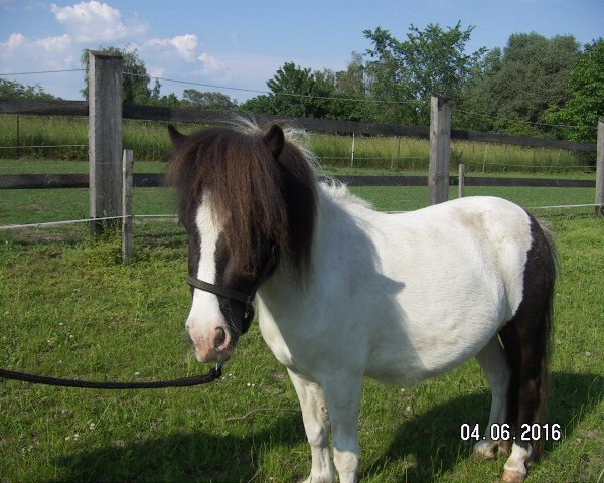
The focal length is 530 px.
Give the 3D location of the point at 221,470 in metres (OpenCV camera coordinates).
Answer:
(-0.45, 1.29, 3.00)

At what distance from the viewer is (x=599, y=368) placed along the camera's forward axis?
4.34 metres

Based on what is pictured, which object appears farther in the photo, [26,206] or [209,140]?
[26,206]

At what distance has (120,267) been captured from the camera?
6016mm

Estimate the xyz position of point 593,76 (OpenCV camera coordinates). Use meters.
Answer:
(20.31, -11.47, 37.19)

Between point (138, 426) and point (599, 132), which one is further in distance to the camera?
point (599, 132)

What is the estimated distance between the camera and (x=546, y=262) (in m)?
3.11

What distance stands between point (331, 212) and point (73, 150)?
43.9ft

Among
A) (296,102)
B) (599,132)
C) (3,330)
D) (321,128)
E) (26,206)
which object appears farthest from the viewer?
(296,102)

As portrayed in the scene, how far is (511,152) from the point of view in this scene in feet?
71.1

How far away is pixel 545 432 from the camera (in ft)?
10.8

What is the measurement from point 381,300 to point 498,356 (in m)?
1.30

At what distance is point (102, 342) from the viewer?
174 inches

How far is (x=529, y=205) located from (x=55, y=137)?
1251cm

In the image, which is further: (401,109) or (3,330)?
(401,109)

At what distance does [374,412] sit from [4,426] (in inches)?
91.6

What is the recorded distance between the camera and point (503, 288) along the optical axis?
294cm

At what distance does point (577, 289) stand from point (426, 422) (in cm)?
369

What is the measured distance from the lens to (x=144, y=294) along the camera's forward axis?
548 centimetres

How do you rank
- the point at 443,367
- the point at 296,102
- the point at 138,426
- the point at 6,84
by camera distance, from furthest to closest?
1. the point at 296,102
2. the point at 6,84
3. the point at 138,426
4. the point at 443,367

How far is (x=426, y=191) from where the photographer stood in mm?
17594

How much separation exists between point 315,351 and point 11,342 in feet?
10.1

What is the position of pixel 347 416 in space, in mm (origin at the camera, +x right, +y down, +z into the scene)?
(213, 810, 2477)
